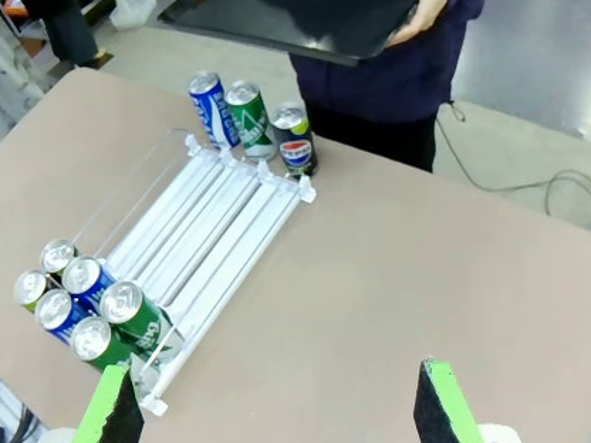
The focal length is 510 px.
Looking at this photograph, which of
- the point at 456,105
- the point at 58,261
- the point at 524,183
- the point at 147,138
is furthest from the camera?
the point at 456,105

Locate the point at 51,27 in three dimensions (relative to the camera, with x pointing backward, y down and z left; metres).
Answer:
(-2.237, -0.955, 1.203)

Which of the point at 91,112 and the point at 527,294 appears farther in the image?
the point at 91,112

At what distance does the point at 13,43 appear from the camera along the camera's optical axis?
2070 mm

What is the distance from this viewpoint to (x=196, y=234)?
2.444 ft

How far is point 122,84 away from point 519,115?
152.9 centimetres

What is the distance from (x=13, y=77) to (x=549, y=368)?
2.397 metres

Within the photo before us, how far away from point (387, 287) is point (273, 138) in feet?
0.938

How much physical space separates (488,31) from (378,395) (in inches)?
83.31

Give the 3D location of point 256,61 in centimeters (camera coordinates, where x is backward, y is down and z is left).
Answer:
(-235.6, -75.3, 18.3)

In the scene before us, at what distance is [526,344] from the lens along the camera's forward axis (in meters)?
0.567

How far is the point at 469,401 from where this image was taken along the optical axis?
546mm

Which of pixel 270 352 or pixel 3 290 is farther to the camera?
pixel 3 290

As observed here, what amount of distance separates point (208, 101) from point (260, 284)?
0.283 meters

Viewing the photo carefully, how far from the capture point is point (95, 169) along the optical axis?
88.1 cm

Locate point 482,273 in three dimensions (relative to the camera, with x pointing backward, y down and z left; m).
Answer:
(-0.631, 0.067, -0.239)

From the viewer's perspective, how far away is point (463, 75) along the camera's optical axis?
2057mm

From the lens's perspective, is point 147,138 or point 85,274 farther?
point 147,138

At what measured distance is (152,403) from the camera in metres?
0.606

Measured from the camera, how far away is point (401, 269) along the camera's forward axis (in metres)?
0.657

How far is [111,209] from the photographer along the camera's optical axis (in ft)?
2.685

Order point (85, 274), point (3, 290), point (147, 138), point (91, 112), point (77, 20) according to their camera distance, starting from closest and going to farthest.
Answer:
point (85, 274)
point (3, 290)
point (147, 138)
point (91, 112)
point (77, 20)

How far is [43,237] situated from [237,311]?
397mm
